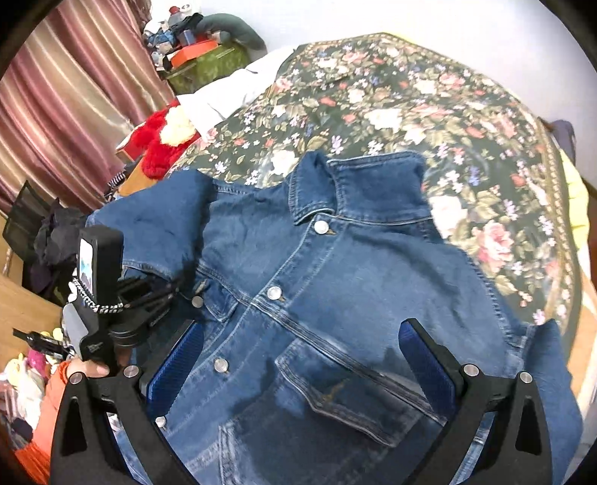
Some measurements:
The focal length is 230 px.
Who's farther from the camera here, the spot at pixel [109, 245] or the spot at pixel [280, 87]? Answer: The spot at pixel [280, 87]
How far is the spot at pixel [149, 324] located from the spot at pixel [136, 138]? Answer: 56.5 cm
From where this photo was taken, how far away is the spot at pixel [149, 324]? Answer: 18.4 cm
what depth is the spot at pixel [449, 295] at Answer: 17.4 cm
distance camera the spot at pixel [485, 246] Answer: 19.6 cm
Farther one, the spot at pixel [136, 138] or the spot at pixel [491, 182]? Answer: The spot at pixel [136, 138]
